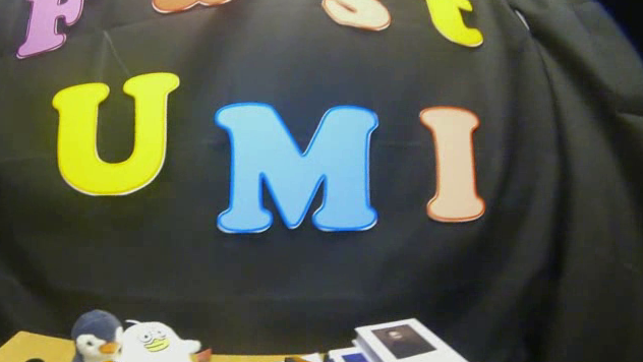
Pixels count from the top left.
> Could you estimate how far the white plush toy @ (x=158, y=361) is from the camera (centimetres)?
45.9 centimetres
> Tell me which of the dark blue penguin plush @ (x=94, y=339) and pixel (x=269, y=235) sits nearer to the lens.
The dark blue penguin plush @ (x=94, y=339)
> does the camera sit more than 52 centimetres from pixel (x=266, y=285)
Yep
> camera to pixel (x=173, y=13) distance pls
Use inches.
26.2 inches
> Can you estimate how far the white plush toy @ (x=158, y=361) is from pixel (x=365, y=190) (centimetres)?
57.9 centimetres
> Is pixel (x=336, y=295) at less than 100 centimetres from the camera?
Yep
